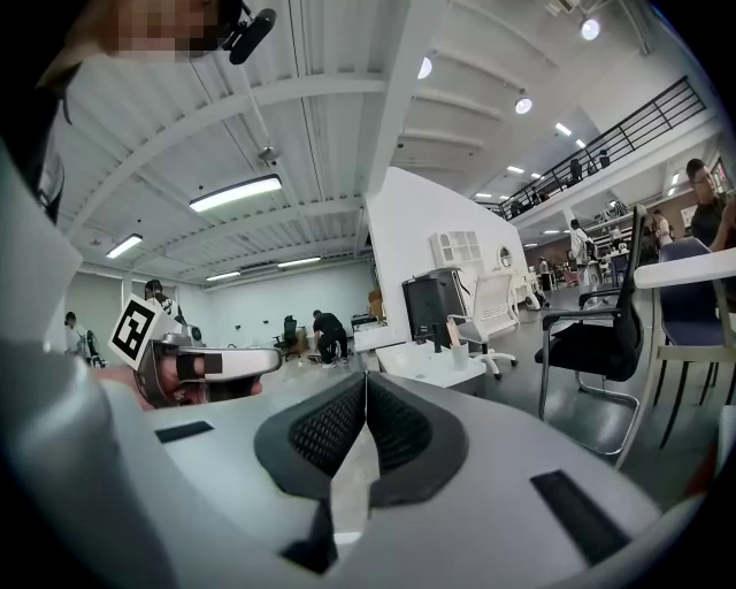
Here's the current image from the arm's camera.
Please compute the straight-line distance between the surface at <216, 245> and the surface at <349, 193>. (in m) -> Taking depth into account, the surface at <216, 245> and the surface at <349, 193> are 3.00m apart.
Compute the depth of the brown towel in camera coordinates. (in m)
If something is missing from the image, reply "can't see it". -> can't see it
